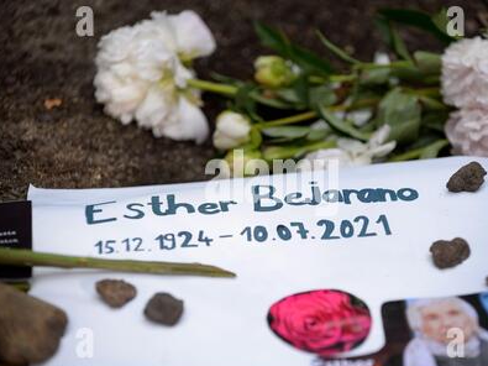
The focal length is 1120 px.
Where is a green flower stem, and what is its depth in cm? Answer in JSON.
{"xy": [315, 114], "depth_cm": 109.2}
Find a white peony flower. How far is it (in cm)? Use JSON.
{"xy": [155, 74], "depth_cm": 103.0}
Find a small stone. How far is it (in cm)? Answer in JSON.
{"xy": [164, 309], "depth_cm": 83.0}
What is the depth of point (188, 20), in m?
1.09
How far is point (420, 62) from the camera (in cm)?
106.8
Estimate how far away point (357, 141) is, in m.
1.05
